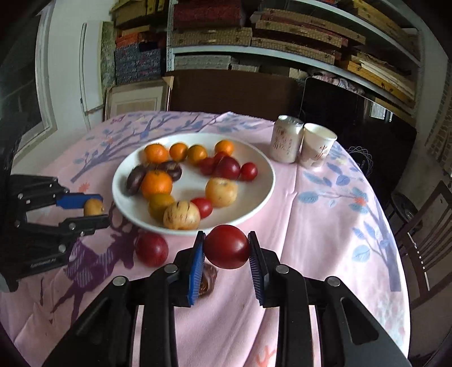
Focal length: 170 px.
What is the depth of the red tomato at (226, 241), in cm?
11.3
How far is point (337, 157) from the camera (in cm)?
37.8
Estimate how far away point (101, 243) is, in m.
0.182
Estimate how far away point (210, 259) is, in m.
0.109
